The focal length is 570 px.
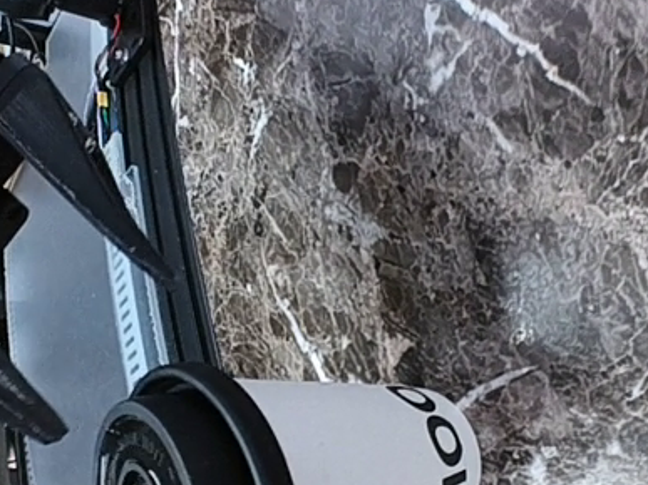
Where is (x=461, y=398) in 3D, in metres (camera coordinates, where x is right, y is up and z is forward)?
(0.053, -0.060, 0.211)

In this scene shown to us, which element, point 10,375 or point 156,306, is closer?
point 10,375

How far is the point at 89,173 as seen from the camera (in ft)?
0.53

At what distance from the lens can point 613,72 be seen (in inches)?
6.98

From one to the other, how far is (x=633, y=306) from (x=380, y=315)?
0.11m

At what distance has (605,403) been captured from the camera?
169mm

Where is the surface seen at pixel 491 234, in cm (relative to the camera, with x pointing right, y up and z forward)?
(6.3, 0.3, 20.9)

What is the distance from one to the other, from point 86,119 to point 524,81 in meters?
0.46

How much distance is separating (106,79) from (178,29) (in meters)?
0.14

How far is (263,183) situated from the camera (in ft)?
1.03

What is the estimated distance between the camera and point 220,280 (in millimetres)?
335

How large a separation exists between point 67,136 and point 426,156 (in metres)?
0.14

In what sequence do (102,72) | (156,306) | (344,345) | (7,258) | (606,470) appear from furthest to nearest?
(7,258) > (102,72) > (156,306) > (344,345) > (606,470)

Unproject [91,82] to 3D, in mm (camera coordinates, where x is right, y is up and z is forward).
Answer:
(-237, 163, 538)

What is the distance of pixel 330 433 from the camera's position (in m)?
0.15

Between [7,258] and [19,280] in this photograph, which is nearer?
[19,280]

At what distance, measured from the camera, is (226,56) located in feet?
1.18

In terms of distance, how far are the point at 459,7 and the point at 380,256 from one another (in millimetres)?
114

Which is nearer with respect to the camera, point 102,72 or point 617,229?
point 617,229

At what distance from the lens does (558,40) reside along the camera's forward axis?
7.65 inches

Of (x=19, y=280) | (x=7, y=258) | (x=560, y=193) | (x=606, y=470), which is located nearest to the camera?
(x=606, y=470)

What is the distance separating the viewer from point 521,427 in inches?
7.50

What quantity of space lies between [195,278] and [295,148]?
0.11 meters
